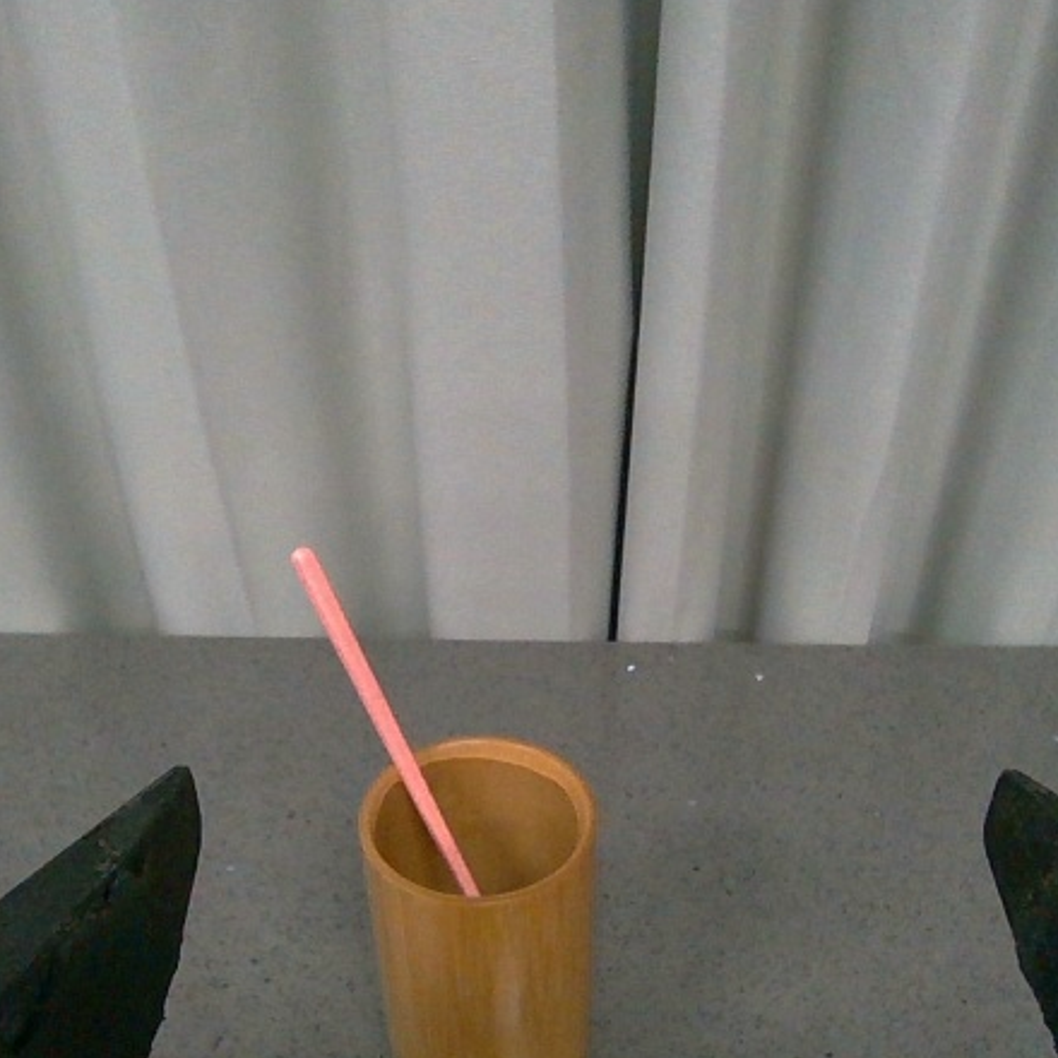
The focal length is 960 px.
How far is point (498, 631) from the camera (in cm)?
64.8
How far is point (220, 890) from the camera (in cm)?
45.8
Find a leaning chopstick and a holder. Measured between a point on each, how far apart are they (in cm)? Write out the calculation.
Leaning chopstick: at (378, 708), depth: about 33.1 cm
Holder: at (474, 967), depth: about 30.2 cm
Gap across the image: about 8.6 cm
Depth gap = 33.1 - 30.2 = 2.9 cm
Straight-line distance = sqrt(gap across the image^2 + depth gap^2) = sqrt(8.6^2 + 2.9^2) = 9.1 cm
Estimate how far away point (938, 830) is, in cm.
48.5
